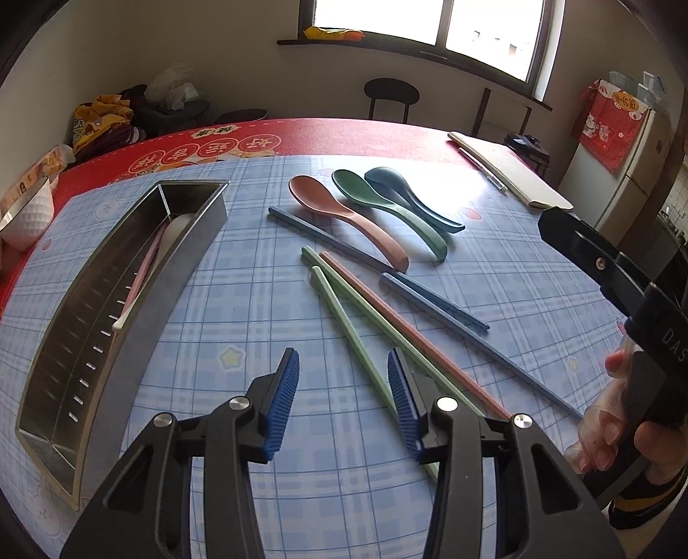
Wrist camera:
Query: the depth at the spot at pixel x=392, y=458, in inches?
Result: 4.9 in
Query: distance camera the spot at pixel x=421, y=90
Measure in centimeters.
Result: 100.4 cm
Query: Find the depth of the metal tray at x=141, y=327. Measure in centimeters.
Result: 13.1 cm
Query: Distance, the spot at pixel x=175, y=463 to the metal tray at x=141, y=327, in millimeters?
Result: 115 mm
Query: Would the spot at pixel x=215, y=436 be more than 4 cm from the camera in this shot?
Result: Yes
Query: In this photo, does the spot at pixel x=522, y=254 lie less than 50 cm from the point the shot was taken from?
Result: Yes
